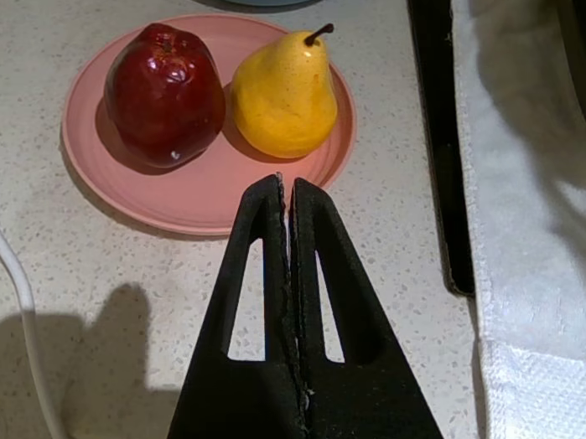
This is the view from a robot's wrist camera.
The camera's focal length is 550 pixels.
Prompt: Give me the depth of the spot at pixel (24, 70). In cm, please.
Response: The depth is 40.1 cm.

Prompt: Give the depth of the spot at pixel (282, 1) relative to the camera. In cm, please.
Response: Estimated at 46.5 cm.

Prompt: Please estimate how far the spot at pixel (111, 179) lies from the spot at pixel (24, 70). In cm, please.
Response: Around 13.4 cm, point to point.

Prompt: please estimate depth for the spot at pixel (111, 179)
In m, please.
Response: The depth is 0.352 m.

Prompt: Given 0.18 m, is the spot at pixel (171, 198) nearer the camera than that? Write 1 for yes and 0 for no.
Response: 0

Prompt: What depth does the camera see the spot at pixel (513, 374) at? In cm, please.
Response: Close to 32.4 cm.

